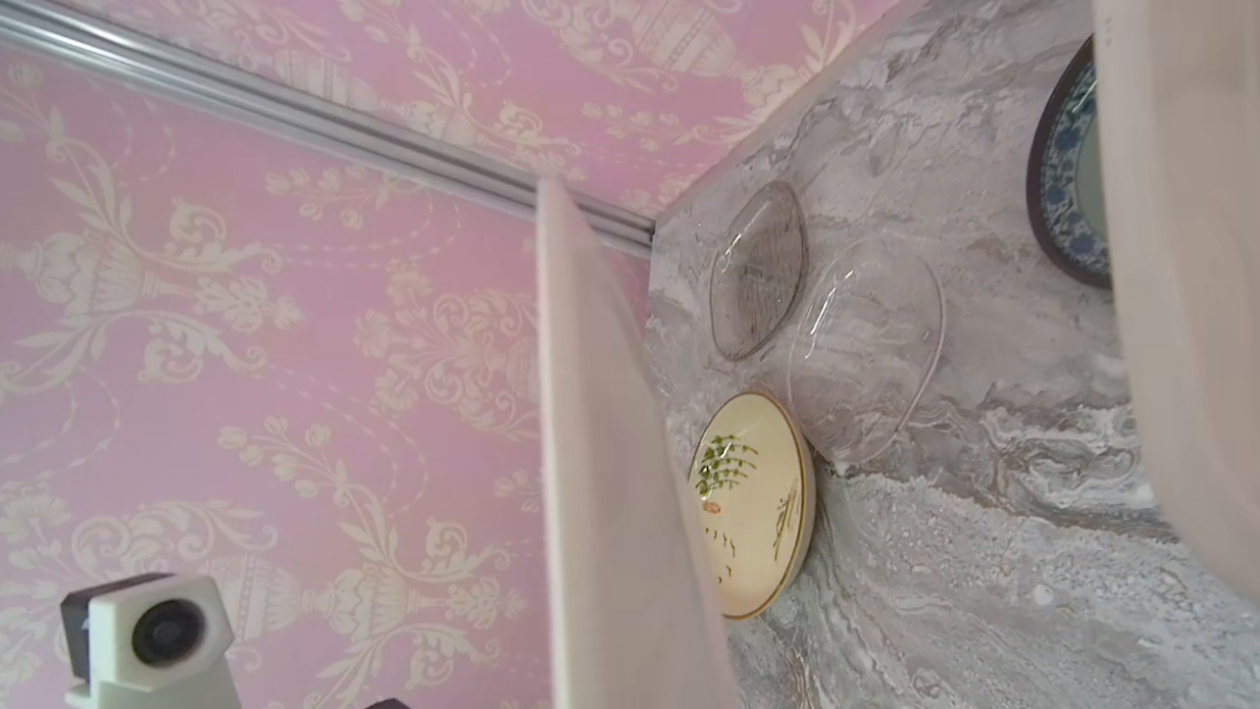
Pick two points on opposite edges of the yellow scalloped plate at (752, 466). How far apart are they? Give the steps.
Actual span ≈ 16.1 cm
Opposite edges: (733, 398), (780, 590)
Span in the image = sqrt((780 - 733)^2 + (590 - 398)^2) = 198 px
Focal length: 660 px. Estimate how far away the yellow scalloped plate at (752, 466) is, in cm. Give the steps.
Distance = focal length * actual span / span in the image = 660 * 16.1 / 198 = 53.7 cm
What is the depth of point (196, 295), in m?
0.671
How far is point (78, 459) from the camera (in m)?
0.614
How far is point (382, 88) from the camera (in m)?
0.701
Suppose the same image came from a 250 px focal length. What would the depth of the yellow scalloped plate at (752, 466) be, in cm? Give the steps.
Distance = focal length * actual span / span in the image = 250 * 16.1 / 198 = 20.3 cm
